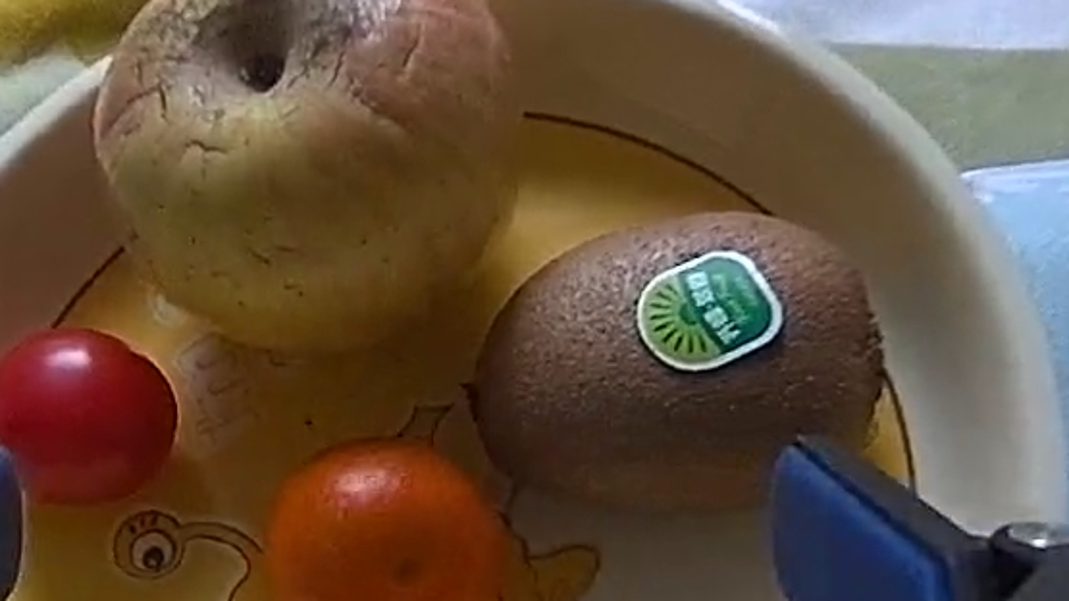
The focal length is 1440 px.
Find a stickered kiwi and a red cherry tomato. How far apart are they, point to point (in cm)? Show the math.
Stickered kiwi: pixel (680, 357), depth ≈ 20.7 cm
Red cherry tomato: pixel (79, 415), depth ≈ 23.2 cm
Gap across the image ≈ 9.5 cm
Depth gap = 23.2 - 20.7 = 2.5 cm
Distance = √(gap across the image² + depth gap²) = √(9.5² + 2.5²) = 9.8 cm
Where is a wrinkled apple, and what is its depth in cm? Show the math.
Location: (305, 131)
Edge pixels: (124, 235), (505, 34)
Size in the image = √((505 - 124)² + (235 - 34)²) = 431 px
Real size ≈ 6.8 cm
Depth = focal length · real size / size in the image = 1440 · 6.8 / 431 = 22.7 cm
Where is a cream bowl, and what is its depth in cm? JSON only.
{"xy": [927, 151], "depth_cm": 22.8}
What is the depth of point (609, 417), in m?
0.209
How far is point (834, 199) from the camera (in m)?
0.240
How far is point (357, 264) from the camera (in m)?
0.217
